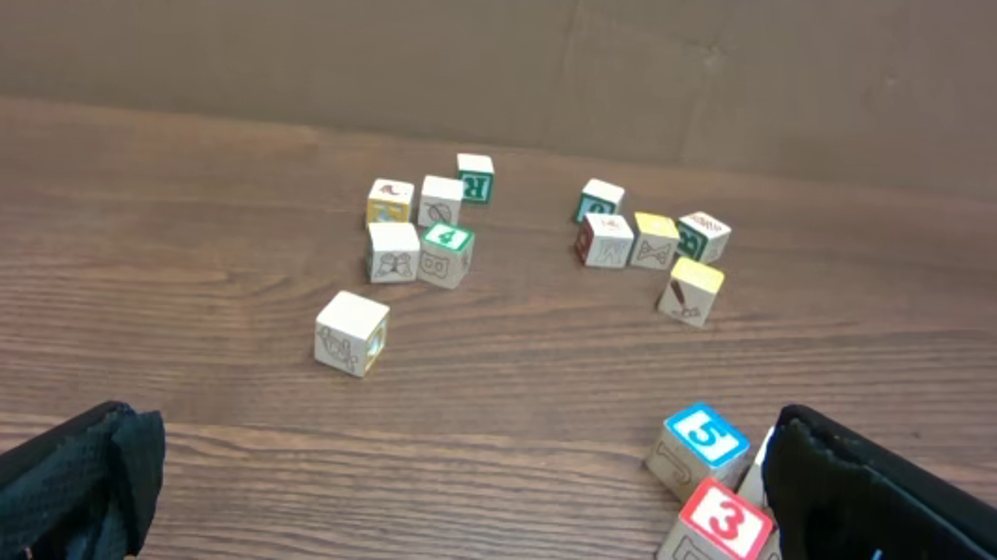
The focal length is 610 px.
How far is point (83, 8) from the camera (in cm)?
56.6
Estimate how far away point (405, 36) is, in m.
0.58
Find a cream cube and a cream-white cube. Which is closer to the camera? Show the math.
Cream cube: at (694, 285), depth ≈ 39.7 cm
Cream-white cube: at (353, 319), depth ≈ 32.2 cm
Compare the depths: 32.2 < 39.7
Answer: cream-white cube
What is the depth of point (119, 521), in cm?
8.7
